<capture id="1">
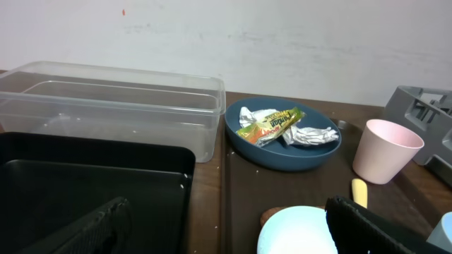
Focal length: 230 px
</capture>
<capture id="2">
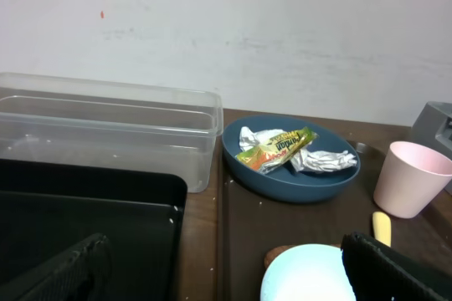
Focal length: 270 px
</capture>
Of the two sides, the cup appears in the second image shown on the right.
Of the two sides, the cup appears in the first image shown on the right.
